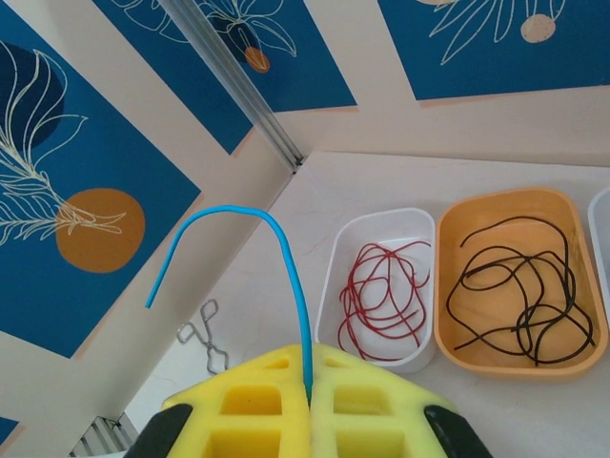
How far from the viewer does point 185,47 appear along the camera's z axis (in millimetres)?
751

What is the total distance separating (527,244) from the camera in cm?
50.6

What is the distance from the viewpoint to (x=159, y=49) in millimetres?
718

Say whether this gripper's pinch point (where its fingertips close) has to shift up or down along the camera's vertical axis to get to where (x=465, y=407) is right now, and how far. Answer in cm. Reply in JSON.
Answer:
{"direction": "down", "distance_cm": 17.5}

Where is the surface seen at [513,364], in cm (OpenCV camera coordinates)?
(24.3, 15.6, 42.8)

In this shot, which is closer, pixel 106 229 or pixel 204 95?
pixel 106 229

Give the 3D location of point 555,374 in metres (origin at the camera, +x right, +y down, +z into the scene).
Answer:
(0.242, 0.140, 0.356)

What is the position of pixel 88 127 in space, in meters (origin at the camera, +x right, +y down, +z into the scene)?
(-0.378, -0.179, 0.654)

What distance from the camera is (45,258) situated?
639 millimetres

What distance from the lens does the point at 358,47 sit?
599mm

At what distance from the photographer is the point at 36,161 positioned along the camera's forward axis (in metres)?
0.610

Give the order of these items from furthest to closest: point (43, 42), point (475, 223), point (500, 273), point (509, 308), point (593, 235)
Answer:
point (43, 42), point (475, 223), point (500, 273), point (509, 308), point (593, 235)

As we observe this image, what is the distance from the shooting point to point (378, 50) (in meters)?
0.584

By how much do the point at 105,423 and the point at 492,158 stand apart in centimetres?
88.3

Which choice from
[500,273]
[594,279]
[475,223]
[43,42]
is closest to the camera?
[594,279]

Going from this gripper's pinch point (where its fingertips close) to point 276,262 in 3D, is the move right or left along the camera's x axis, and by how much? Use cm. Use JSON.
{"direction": "left", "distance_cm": 5.4}

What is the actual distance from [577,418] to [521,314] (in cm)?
11.8

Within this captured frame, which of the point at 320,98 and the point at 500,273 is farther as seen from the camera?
the point at 320,98

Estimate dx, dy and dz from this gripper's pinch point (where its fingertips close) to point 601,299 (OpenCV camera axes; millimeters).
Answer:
(300, 37, 280)

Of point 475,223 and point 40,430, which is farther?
point 40,430

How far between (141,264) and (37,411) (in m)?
0.310

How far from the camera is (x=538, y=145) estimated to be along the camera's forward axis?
0.566 m

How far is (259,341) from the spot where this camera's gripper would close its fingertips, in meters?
0.590

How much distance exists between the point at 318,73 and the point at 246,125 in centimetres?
25.1

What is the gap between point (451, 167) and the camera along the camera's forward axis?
2.193ft

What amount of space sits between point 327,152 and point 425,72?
36.2 cm

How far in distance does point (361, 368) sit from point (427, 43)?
563 mm
